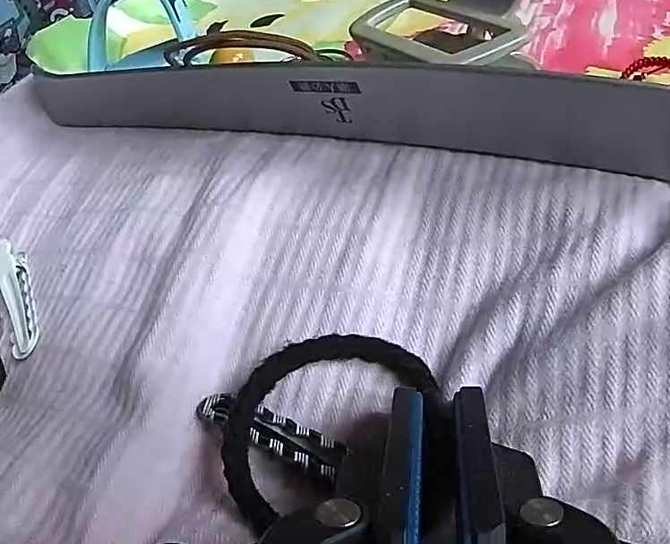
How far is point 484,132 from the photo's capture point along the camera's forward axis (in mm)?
151

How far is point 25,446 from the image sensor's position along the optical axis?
4.76 inches

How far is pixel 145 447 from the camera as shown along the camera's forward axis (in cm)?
12.1

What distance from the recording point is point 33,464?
4.59 inches

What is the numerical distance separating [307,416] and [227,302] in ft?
0.137

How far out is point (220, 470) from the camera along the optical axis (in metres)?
0.115

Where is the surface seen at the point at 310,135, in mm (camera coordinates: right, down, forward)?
(-9, -46, 183)

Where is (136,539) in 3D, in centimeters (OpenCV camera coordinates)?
(-4.4, 5.6, 10.3)

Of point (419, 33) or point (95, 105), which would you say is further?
point (95, 105)

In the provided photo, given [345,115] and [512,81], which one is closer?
[512,81]

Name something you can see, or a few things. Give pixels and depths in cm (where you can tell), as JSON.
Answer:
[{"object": "black hair tie", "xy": [325, 344]}, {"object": "metal buckle", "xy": [442, 29], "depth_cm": 16.4}, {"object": "red cord", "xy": [657, 73]}, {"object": "grey tray", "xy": [442, 118], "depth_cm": 15.3}]

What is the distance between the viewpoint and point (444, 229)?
146 mm

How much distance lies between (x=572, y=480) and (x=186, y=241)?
0.408ft

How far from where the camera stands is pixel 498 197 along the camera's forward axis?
14.7cm

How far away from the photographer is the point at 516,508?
0.076m

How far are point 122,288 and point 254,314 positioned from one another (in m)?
0.046

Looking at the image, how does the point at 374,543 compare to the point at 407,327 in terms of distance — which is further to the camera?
the point at 407,327

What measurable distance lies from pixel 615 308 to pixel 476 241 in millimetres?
44
